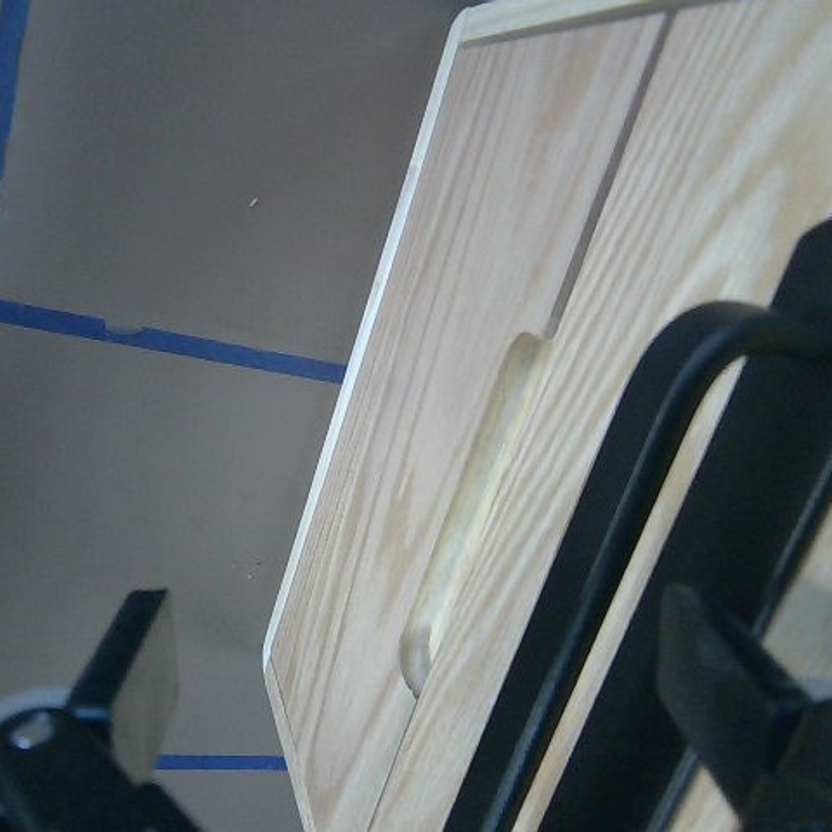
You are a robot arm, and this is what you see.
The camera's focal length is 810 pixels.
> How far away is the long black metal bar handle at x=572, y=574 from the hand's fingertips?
Approximately 3.2 cm
